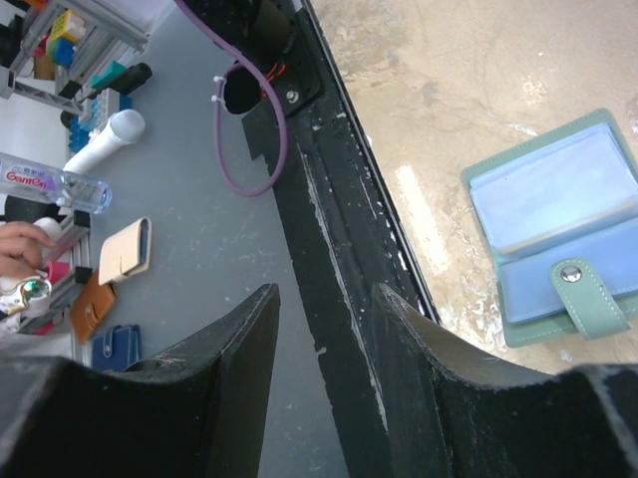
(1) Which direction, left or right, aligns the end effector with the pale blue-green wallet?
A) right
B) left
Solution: A) right
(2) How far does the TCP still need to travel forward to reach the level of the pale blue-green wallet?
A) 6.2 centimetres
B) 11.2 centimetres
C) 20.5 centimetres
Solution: B) 11.2 centimetres
